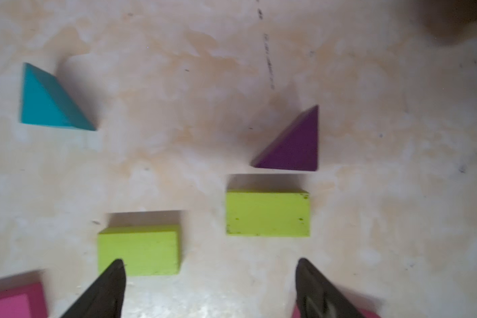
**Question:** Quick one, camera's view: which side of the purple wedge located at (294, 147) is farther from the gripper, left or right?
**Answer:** right

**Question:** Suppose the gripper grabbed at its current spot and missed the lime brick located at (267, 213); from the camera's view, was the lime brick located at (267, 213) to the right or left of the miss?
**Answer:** right

